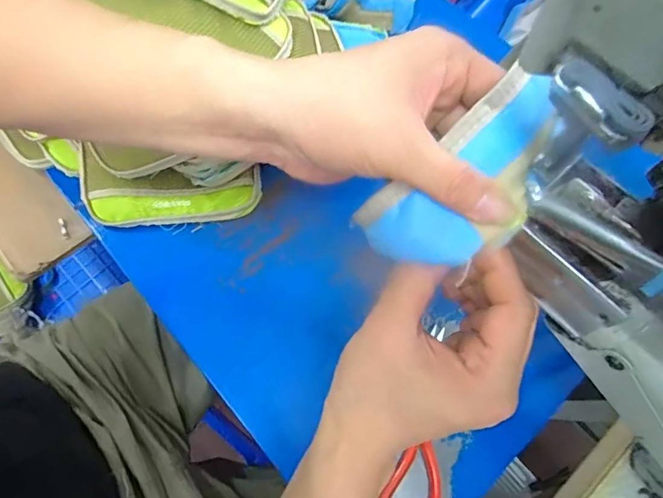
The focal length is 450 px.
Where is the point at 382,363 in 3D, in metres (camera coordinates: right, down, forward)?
(0.026, 0.059, 0.229)

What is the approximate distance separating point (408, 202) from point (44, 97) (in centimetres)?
19.0

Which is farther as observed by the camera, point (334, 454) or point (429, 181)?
point (334, 454)

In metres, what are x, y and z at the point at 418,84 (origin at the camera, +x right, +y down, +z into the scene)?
(0.040, -0.076, 0.207)

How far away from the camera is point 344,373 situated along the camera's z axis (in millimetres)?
241

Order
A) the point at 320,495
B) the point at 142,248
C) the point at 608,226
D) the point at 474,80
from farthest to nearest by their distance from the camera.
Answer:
the point at 142,248
the point at 320,495
the point at 474,80
the point at 608,226

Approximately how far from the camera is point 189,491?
43.8 centimetres

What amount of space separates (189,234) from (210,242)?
25 millimetres

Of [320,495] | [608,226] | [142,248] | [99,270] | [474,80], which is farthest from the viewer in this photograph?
[99,270]

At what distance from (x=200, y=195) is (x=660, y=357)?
429mm

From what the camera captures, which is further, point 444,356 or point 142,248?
point 142,248

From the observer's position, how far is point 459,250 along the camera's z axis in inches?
8.67

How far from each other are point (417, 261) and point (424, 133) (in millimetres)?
67

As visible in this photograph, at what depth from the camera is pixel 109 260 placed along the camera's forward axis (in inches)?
32.99

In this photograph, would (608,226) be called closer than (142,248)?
Yes

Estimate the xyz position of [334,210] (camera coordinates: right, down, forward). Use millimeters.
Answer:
(4, -41, 472)

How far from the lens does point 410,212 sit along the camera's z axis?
0.223 meters

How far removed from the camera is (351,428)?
0.762ft

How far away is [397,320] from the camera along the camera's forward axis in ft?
0.764

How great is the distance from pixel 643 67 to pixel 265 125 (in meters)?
0.144

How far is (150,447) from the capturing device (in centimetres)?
44.7

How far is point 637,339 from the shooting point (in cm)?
21.3

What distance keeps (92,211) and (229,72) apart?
0.356 m
